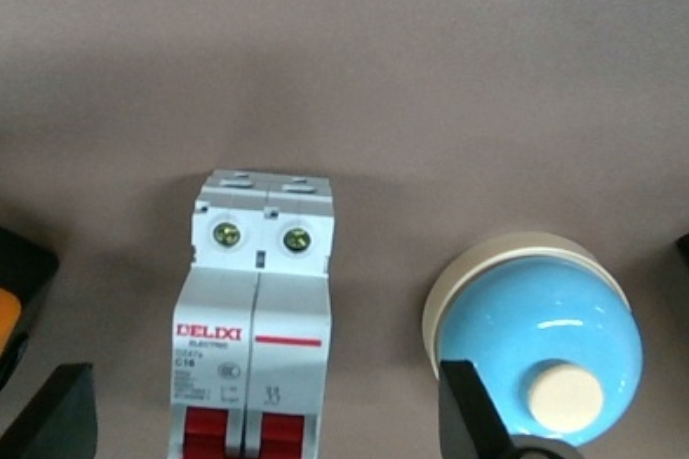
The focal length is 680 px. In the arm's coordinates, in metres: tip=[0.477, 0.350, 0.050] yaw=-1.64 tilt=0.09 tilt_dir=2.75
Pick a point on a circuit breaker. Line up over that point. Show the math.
Circuit breaker: pixel (254, 334)
Spot straight below the gripper: (266, 381)
Offset right in the picture ≈ -0.001 m
Offset up in the picture ≈ 0.018 m
Picture right, in the arm's axes = (cos(yaw), sin(yaw)) = (cos(-1.64), sin(-1.64)) = (-0.069, -0.998)
Picture up, in the arm's axes = (-sin(yaw), cos(yaw)) = (0.998, -0.069)
Move = offset right · picture right + offset up · picture up = -0.001 · (-0.069, -0.998) + 0.018 · (0.998, -0.069) = (0.018, 0.000) m
Target = tip + move = (0.477, 0.350) + (0.018, 0.000) = (0.495, 0.350) m
Distance to move = √(0.018² + 0.000²) = 0.018 m
Lined up before moving (within 0.02 m)? 0.018 < 0.02, so yes
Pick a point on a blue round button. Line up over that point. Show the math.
Blue round button: pixel (531, 343)
Spot straight below the gripper: (266, 381)
Offset right in the picture ≈ 0.070 m
Offset up in the picture ≈ -0.001 m
Picture right, in the arm's axes = (cos(yaw), sin(yaw)) = (cos(-1.64), sin(-1.64)) = (-0.069, -0.998)
Picture up, in the arm's axes = (-sin(yaw), cos(yaw)) = (0.998, -0.069)
Move = offset right · picture right + offset up · picture up = 0.070 · (-0.069, -0.998) + (-0.001) · (0.998, -0.069) = (-0.006, -0.070) m
Target = tip + move = (0.477, 0.350) + (-0.006, -0.070) = (0.471, 0.280) m
Distance to move = √((-0.006)² + (-0.070)²) = 0.070 m
Lined up before moving (within 0.02 m)? 0.070 ≥ 0.02, so no
